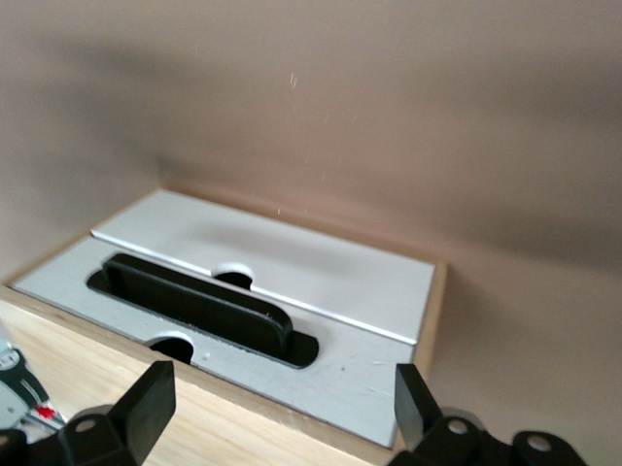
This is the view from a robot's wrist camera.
How far away does the spot at (340, 125) sit from the point where this was shot? [cm] Number only.
Answer: 32
How far away does the spot at (374, 33) sit from the point where this was shot? [cm] Number only.
Answer: 27
How far away does the spot at (319, 276) sit from the point where this was shot? [cm] Number only.
Answer: 32
